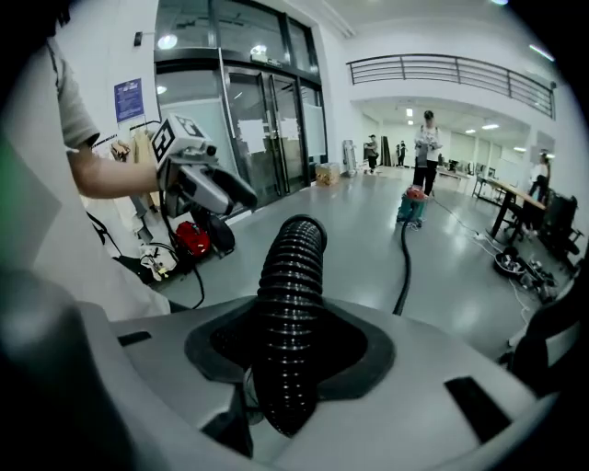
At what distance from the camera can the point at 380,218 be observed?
5.801 ft

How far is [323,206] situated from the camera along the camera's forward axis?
7.704 feet

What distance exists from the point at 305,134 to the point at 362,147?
3.299 metres

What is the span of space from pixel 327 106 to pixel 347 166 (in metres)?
1.830

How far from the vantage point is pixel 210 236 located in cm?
145.8

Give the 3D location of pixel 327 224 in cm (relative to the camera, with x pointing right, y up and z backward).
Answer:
(49.0, 7.6, -183.8)

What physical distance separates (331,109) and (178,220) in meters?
4.074

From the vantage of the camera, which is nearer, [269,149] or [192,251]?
[192,251]

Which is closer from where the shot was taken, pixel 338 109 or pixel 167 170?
pixel 167 170

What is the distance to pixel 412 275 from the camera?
3.047 ft

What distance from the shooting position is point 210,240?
1472mm

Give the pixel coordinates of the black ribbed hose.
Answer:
(289, 275)

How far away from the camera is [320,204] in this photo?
242.8 centimetres

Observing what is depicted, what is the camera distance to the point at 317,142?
330.6 cm

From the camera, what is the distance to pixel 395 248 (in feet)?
4.061

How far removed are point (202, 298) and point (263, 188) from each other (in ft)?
6.801

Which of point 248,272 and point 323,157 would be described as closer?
point 248,272

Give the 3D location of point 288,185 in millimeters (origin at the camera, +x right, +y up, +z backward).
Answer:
(-50, 966, -2953)
